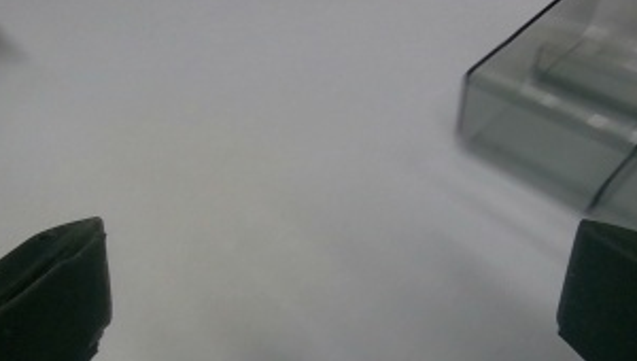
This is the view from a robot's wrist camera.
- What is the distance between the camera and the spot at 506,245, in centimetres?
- 18.8 centimetres
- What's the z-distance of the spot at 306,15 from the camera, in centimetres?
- 31.4 centimetres
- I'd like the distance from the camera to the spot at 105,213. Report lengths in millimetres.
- 220 millimetres
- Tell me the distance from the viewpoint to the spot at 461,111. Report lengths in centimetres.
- 20.8 centimetres
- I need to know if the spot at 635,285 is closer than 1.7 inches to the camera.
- no
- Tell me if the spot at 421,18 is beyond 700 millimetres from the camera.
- no
